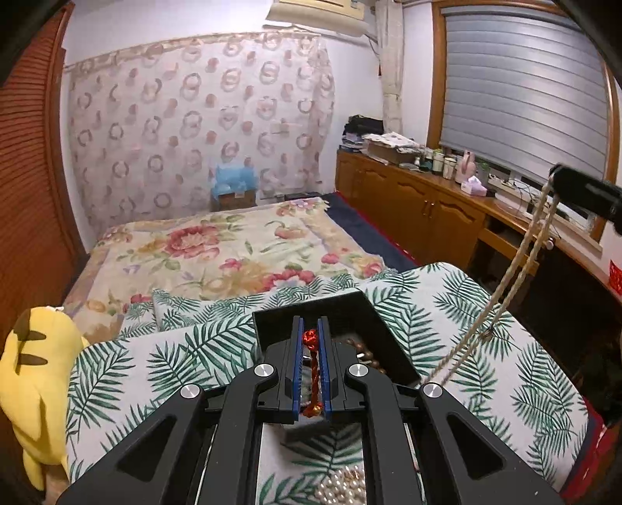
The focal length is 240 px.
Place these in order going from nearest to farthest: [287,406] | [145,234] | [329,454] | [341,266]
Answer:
[287,406] < [329,454] < [341,266] < [145,234]

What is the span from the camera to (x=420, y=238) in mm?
1474

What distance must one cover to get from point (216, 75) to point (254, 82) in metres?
0.327

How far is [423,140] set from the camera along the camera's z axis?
1.659m

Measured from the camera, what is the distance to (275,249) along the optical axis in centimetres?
98.7

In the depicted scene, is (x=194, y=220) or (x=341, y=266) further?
(x=194, y=220)

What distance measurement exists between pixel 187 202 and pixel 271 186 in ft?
2.470

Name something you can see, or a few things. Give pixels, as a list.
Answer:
- leaf-print cover (505, 368)

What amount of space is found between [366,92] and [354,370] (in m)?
2.495

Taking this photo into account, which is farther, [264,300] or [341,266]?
[341,266]

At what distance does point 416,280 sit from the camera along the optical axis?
1.255 ft

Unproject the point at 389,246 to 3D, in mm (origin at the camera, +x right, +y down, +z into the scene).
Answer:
(360, -79, 1047)

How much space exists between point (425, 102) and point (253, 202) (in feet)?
5.507

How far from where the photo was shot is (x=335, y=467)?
0.157 meters

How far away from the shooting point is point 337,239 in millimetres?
1085

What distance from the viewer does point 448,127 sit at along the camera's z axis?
144.5 centimetres

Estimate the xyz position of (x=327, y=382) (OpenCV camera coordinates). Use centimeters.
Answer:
(0.6, 4.2, 7.7)

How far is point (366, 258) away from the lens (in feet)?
3.128
